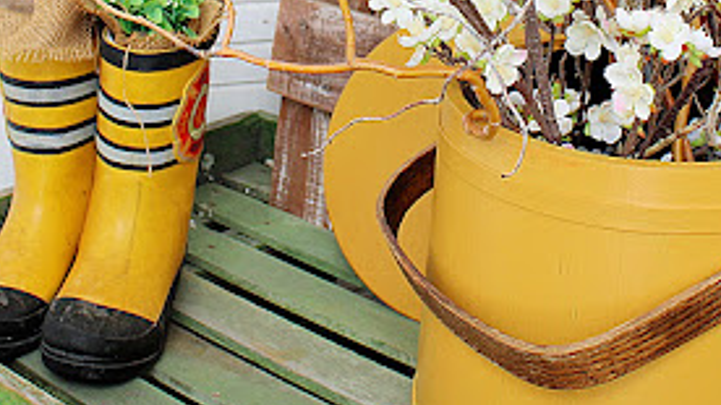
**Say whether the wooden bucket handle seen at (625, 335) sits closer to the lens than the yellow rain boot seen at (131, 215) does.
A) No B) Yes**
B)

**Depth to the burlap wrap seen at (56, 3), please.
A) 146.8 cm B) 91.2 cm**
A)

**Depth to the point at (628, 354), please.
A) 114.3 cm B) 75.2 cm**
A)

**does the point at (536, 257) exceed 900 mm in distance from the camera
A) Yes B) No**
A)

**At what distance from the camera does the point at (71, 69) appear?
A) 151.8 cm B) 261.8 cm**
A)

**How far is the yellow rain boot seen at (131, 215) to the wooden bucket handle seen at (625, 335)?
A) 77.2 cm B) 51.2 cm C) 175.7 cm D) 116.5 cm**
B)

